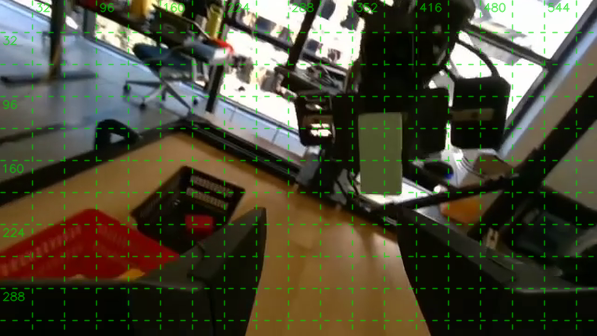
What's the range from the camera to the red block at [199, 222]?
Somewhere near 1.4 ft.
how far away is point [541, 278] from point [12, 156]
It's about 7.7 ft.
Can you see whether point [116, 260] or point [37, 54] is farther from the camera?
Point [37, 54] lies farther out.
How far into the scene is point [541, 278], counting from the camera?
That's 0.2 ft.
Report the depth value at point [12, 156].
About 5.5 ft from the camera.
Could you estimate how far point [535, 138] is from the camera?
Depth: 9.0 ft.
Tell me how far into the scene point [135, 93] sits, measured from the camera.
Roughly 10.0 ft.
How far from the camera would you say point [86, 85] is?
Around 9.1 ft.
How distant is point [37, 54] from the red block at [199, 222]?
It comes to 11.7 ft.
